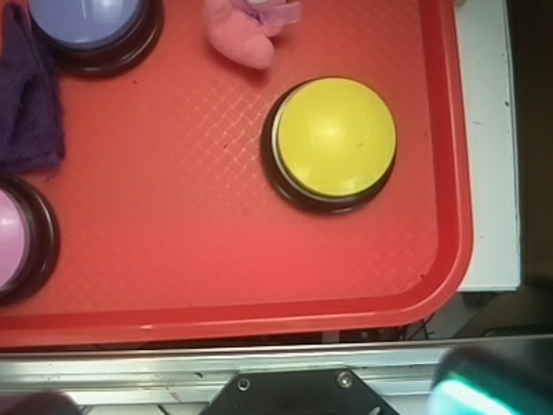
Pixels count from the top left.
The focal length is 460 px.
**Along the viewing direction, how far away is the spot at (66, 255) (centimeters)? Reply in plain English.**
Relative to the camera, the spot at (66, 255) sits at a depth of 28.8 centimetres.

**How far apart are the spot at (120, 264) and the spot at (50, 204) in real space, point to point (centimeters)? Reply in plain English.**
The spot at (50, 204) lies at a distance from the spot at (120, 264) of about 6.1 centimetres.

**I'd like the distance from the camera to the tray at pixel (175, 294). Use centimeters. Reply in plain English. Don't guess: give 'can't see it' if it isn't shown.**
The distance between the lens and the tray at pixel (175, 294) is 29.0 centimetres.

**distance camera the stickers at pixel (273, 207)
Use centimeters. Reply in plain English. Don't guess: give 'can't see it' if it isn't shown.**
can't see it

